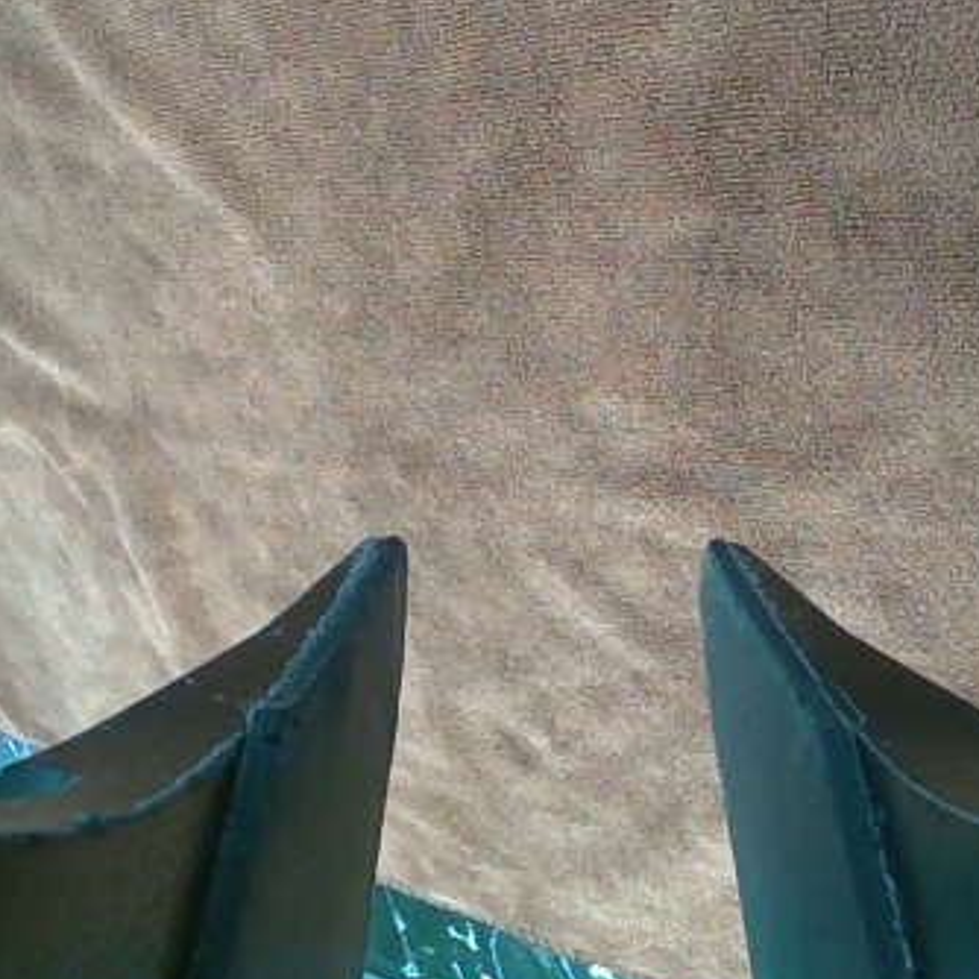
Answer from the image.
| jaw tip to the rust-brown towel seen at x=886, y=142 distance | 3.3 inches |
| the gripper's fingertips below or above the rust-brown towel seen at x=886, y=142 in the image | below |
